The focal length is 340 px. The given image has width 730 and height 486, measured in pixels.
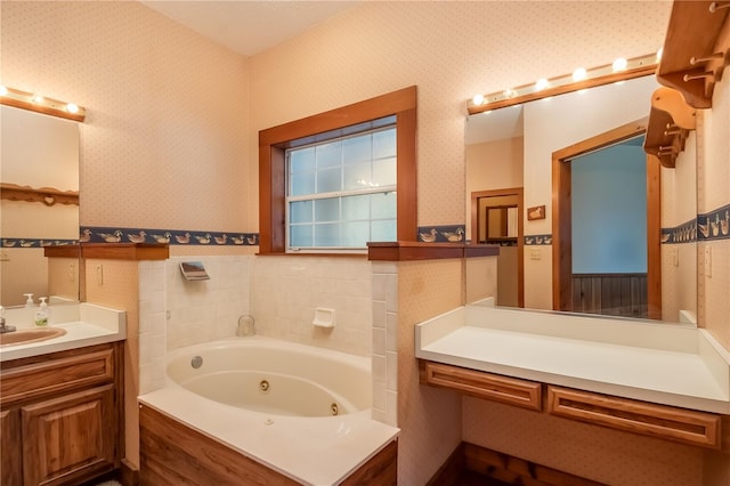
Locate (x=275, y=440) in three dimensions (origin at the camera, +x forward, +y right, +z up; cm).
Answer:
(131, -35, -76)

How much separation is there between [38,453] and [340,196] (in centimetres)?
224

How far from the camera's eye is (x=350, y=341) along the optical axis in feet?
7.84

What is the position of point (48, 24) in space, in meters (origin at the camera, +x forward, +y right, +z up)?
(2.01, -1.88, 1.30)

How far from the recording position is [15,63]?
6.31 ft

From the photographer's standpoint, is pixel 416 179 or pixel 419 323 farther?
pixel 416 179

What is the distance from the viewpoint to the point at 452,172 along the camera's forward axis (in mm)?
2053

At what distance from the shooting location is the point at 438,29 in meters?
2.09

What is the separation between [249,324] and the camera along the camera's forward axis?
287cm

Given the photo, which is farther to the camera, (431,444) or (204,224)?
(204,224)

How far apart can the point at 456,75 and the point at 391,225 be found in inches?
41.3

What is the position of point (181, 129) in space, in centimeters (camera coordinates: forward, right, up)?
(259, -140, 87)

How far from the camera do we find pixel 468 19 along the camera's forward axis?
6.55ft

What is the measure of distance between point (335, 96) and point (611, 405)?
238 cm

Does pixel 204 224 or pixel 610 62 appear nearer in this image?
pixel 610 62

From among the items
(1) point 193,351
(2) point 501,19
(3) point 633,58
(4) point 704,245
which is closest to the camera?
(4) point 704,245

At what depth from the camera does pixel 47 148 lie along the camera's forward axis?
2025 millimetres

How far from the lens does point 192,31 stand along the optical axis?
2.64m

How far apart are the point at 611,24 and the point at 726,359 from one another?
1.51 m

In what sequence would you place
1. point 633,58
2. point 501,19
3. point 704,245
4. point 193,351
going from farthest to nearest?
point 193,351, point 501,19, point 633,58, point 704,245

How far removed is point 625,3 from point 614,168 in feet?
2.51

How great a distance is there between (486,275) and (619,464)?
106cm

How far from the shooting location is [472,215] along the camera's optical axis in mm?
1986
